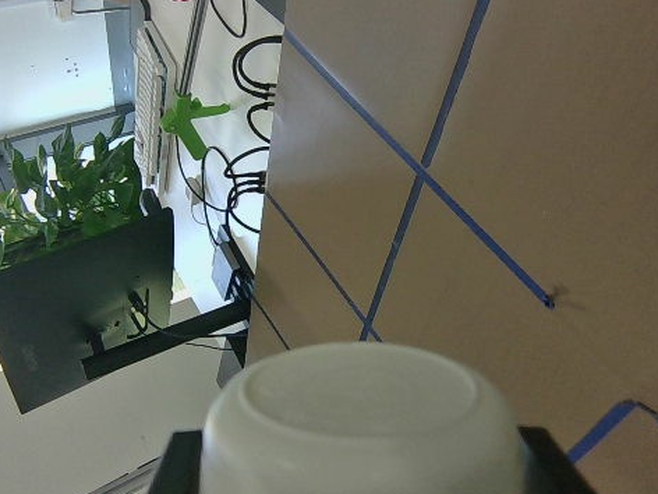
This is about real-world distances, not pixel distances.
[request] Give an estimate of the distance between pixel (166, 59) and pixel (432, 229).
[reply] 78.2 cm
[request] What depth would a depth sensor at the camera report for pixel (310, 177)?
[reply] 74.2 cm
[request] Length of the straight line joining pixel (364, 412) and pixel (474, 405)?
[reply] 2.3 cm
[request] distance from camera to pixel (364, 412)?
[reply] 13.9 cm
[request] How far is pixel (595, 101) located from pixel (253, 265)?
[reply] 81.3 cm
